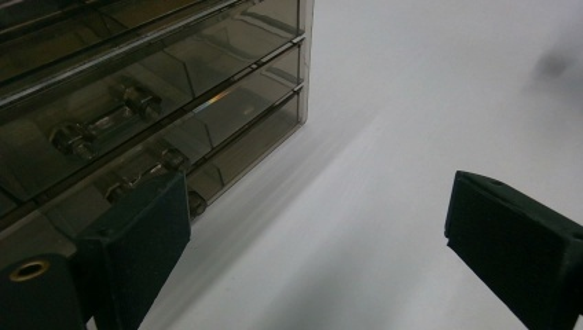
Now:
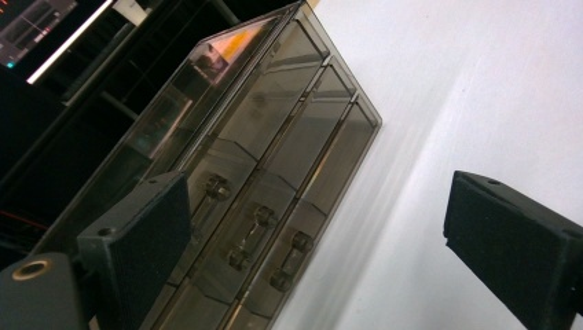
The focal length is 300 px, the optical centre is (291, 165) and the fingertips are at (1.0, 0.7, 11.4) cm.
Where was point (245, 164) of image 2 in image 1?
[179, 94]
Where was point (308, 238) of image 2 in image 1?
[202, 200]
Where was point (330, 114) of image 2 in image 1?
[267, 94]
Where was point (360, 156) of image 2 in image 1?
[275, 143]
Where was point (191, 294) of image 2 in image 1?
[40, 222]
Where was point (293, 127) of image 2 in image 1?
[229, 91]
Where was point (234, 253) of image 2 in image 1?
[120, 188]
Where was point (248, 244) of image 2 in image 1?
[138, 183]
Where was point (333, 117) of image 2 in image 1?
[269, 98]
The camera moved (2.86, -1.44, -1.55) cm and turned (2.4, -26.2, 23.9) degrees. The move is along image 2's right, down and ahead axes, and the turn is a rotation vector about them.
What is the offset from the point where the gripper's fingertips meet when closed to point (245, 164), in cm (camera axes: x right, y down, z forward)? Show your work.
In image 1: (179, 94)
Lens distortion: small
With the camera's turn undone = (179, 94) rotated by (-2.4, 26.2, -23.9) degrees = (303, 132)
Shift in x = 303 - 245 = 58 px
Pixels from centre = 303 - 291 = 12 px
Depth = (focal length × move right - pixels from centre × move ahead) / shift = (300 × 2.86 - 12 × (-1.55)) / 58 = (858 - (-18.6)) / 58 = 876.6 / 58 = 15.1 cm
Right of the camera = (x - centre x) × depth / focal length = (245 - 291) × 15.1 / 300 = -2.3 cm
Down from the camera = (y - centre y) × depth / focal length = (164 - 165) × 15.1 / 300 = -0.1 cm
Offset = (right, down, depth) - fingertips = (-2.3, -0.1, 15.1) - (1.0, 0.7, 11.4) = (-3.3, -0.8, 3.7) cm
If I closed now, would that point be between the fingertips? no
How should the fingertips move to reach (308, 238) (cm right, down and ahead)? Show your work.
In image 1: (202, 200)
Lens distortion: small
With the camera's turn undone = (202, 200) rotated by (-2.4, 26.2, -23.9) degrees = (362, 216)
Shift in x = 362 - 308 = 54 px
Pixels from centre = 362 - 291 = 71 px
Depth = (focal length × move right - pixels from centre × move ahead) / shift = (300 × 2.86 - 71 × (-1.55)) / 54 = (858 - (-110.05)) / 54 = 968.05 / 54 = 17.9 cm
Right of the camera = (x - centre x) × depth / focal length = (308 - 291) × 17.9 / 300 = 1.0 cm
Down from the camera = (y - centre y) × depth / focal length = (238 - 165) × 17.9 / 300 = 4.4 cm
Offset = (right, down, depth) - fingertips = (1.0, 4.4, 17.9) - (1.0, 0.7, 11.4) = (0.0, 3.7, 6.5) cm
If I closed now, would that point be between the fingertips? no
